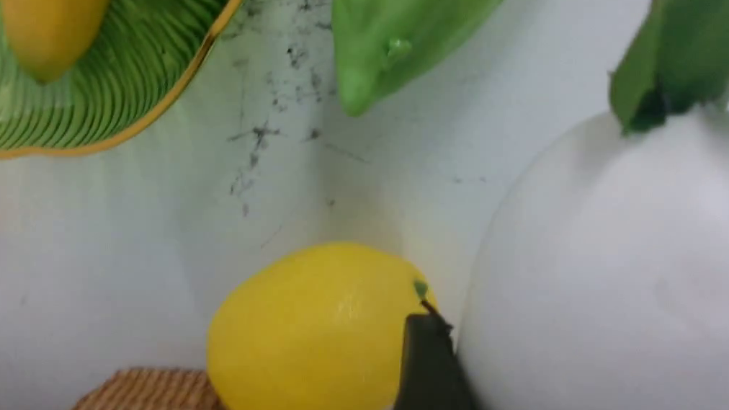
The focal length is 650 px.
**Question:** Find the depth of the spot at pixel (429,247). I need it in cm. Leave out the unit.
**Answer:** 23.3

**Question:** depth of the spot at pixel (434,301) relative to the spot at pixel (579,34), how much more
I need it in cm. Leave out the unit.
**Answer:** 3.6

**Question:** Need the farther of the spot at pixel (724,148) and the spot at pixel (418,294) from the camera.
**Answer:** spot at pixel (418,294)

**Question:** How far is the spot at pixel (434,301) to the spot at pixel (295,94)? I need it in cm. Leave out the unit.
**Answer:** 9.0

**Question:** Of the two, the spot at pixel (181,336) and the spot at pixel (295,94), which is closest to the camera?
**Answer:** spot at pixel (295,94)

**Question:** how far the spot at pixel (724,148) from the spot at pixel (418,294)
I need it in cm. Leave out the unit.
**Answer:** 14.5

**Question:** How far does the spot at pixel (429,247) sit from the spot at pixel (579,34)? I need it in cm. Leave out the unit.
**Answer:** 8.6

